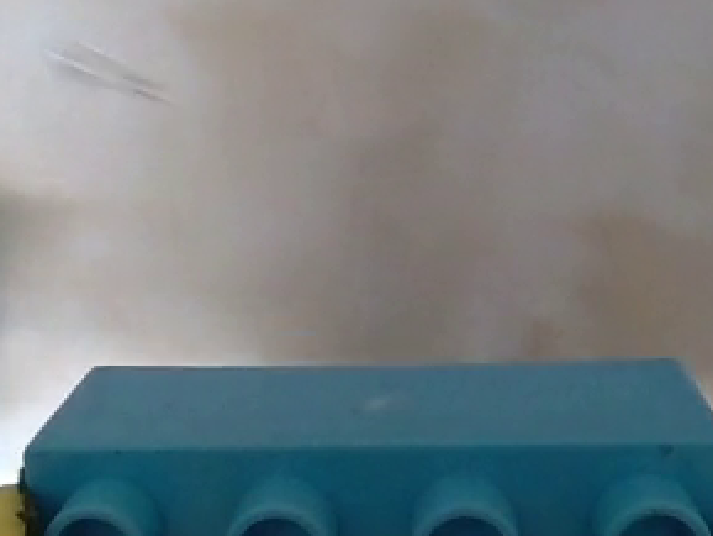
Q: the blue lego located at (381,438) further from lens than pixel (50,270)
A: No
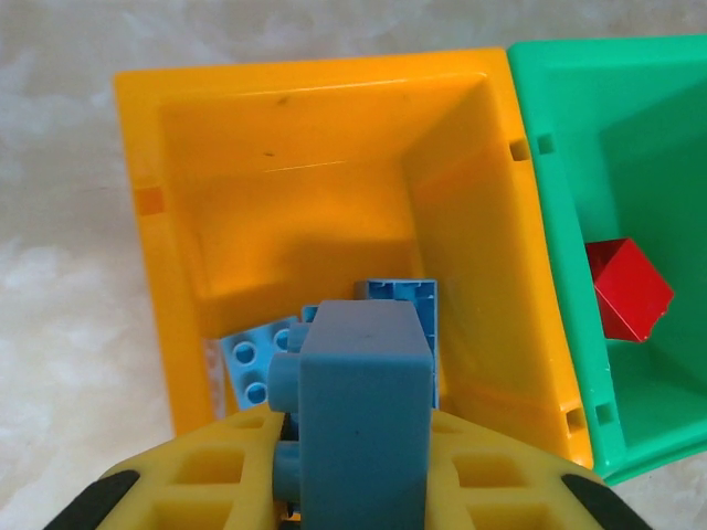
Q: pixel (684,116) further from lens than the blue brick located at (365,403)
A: Yes
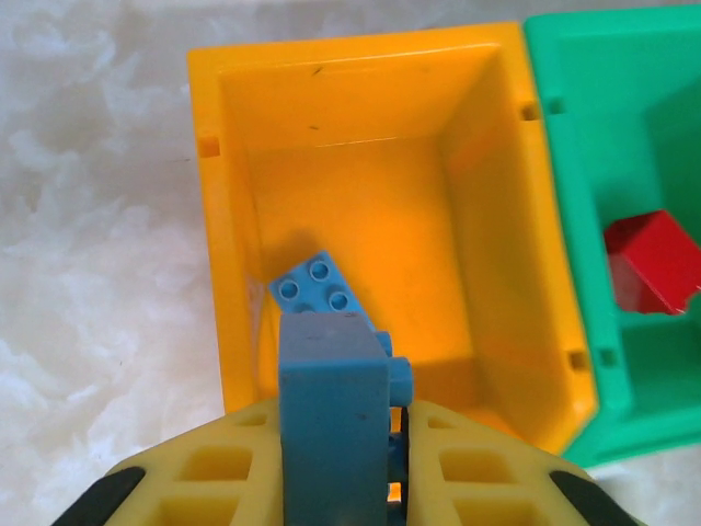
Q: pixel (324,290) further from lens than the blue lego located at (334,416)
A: Yes
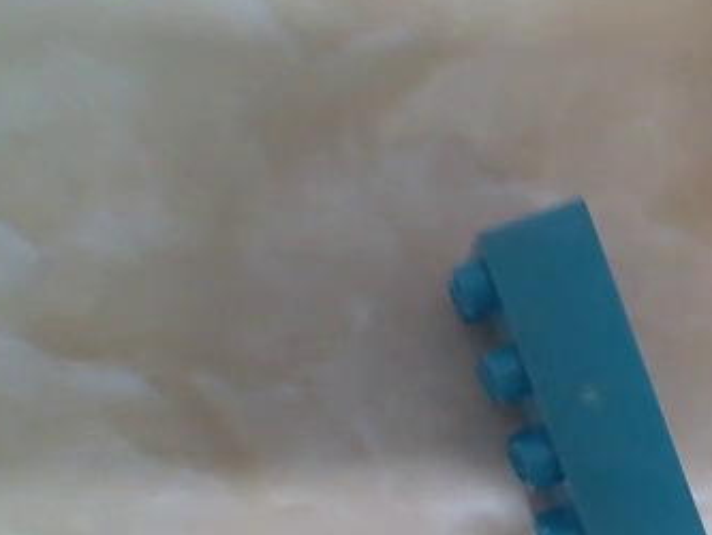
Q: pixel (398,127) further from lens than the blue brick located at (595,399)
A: Yes
